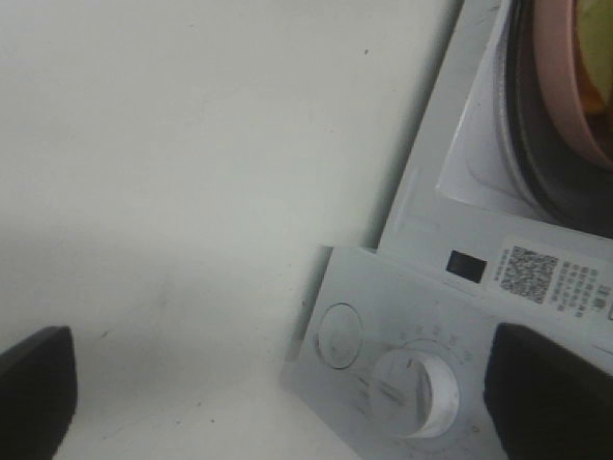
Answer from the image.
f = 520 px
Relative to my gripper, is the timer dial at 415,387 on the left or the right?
Right
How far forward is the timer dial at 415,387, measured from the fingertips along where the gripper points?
0.08 m
